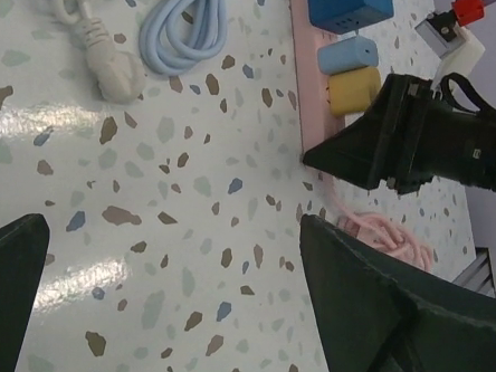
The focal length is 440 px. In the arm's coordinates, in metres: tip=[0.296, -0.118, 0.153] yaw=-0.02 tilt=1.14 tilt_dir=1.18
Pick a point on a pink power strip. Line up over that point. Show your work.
Pink power strip: at (318, 124)
Spot straight below the gripper: (27, 222)
Gap right in the picture ≈ 0.273 m
Gap up in the picture ≈ 0.097 m
Picture right, in the arm's axes = (cos(yaw), sin(yaw)) = (cos(-0.02), sin(-0.02)) = (1.000, -0.020)
Picture up, in the arm's axes = (-sin(yaw), cos(yaw)) = (0.020, 1.000)
Move = gap right × picture right + gap up × picture up = 0.273 × (1.000, -0.020) + 0.097 × (0.020, 1.000) = (0.275, 0.092) m
Goal = tip + move = (0.296, -0.118) + (0.275, 0.092) = (0.571, -0.026) m
Length of the move = √(0.275² + 0.092²) = 0.290 m
Already lined up (within 0.02 m)? 0.290 ≥ 0.02, so no
